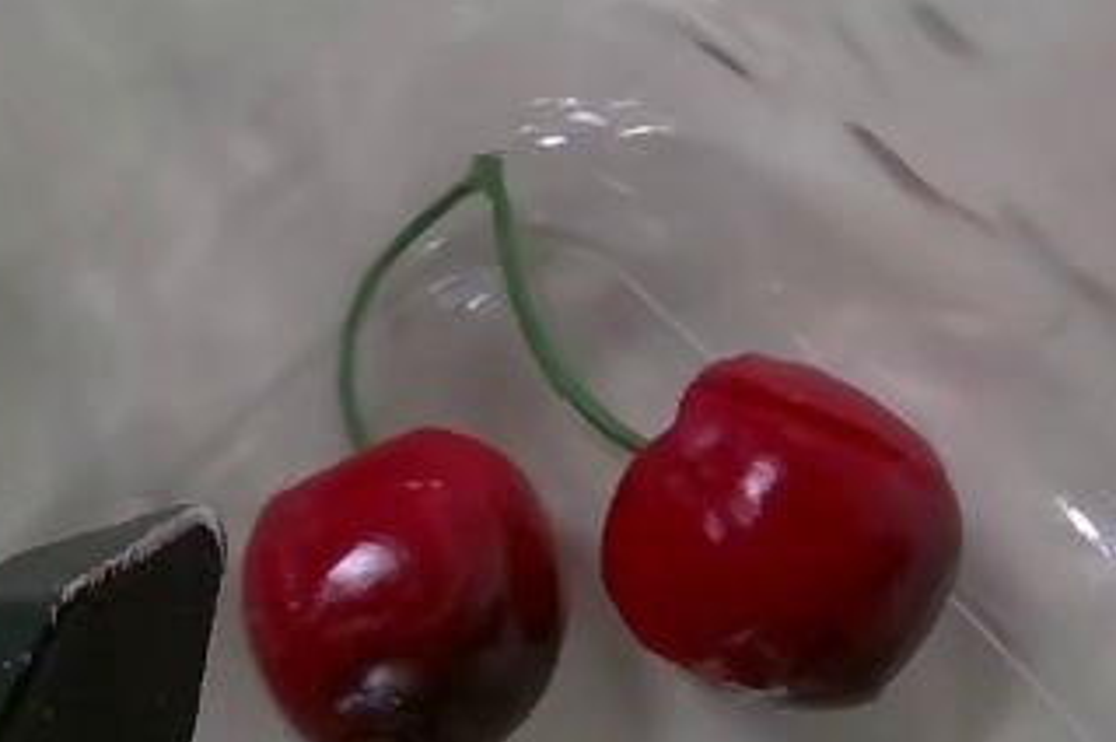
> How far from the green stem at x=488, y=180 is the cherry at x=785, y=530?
The distance separating the cherry at x=785, y=530 and the green stem at x=488, y=180 is roughly 2.2 in.
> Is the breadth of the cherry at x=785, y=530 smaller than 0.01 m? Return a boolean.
false
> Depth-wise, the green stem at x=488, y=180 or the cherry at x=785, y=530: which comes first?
The green stem at x=488, y=180 and the cherry at x=785, y=530 differ in depth, and the closer of them is the cherry.
